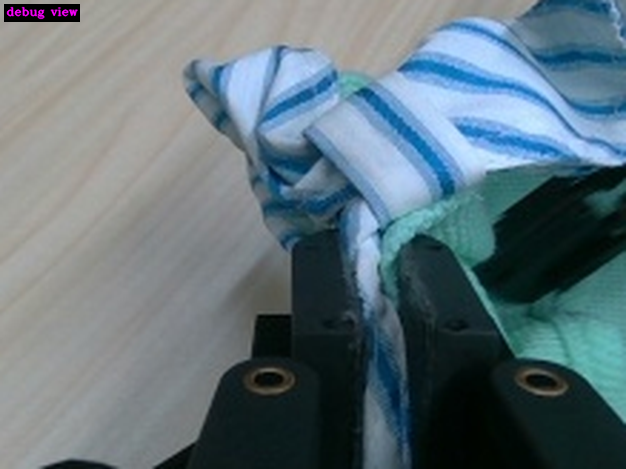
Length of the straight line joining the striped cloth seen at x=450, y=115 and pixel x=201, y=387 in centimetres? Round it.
12
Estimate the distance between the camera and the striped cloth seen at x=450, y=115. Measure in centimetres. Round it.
10
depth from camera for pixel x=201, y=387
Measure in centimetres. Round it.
18
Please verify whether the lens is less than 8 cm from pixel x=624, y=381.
no
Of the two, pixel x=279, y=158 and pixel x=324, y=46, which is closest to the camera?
pixel x=279, y=158
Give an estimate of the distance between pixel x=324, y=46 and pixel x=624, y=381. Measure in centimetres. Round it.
17
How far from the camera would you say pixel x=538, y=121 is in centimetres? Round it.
10
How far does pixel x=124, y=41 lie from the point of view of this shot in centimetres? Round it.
26
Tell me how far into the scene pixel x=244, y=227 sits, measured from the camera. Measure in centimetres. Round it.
22
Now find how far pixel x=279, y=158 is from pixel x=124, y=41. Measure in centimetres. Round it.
18
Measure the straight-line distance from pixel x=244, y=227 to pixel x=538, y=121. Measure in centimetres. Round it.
13
